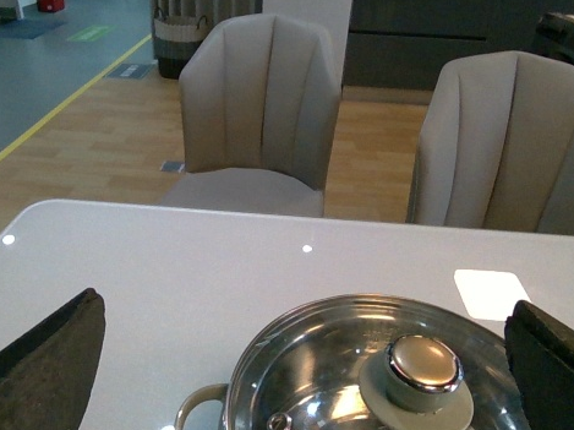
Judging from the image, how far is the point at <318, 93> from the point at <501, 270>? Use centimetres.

78.0

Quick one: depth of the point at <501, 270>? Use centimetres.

71.3

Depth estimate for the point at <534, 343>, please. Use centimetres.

9.4

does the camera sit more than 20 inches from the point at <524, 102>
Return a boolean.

true

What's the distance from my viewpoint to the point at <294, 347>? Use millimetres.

379

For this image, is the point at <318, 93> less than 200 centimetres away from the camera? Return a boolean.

true

